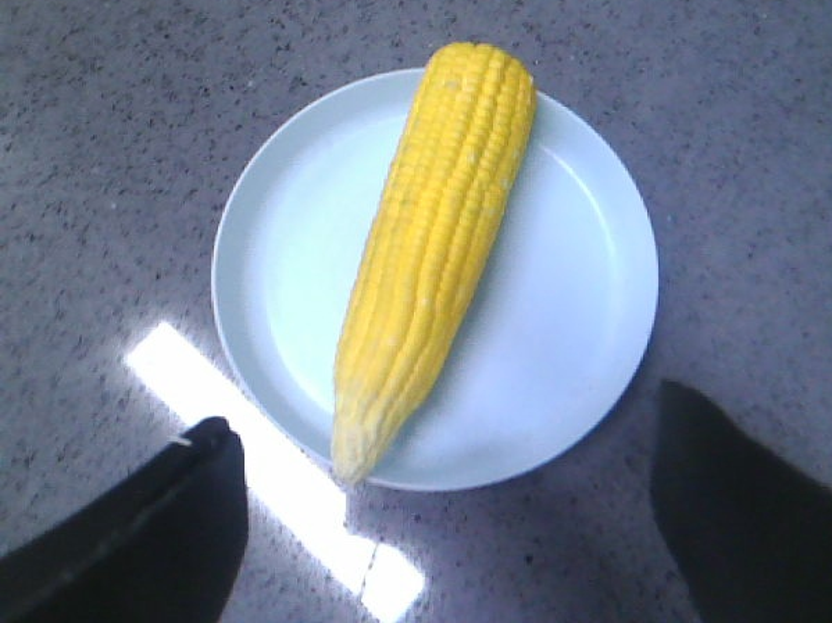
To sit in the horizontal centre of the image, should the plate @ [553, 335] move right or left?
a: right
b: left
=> b
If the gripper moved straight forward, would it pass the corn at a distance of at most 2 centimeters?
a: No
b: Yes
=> a
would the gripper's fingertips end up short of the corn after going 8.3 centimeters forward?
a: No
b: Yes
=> b
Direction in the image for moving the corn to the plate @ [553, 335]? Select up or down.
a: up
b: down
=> b
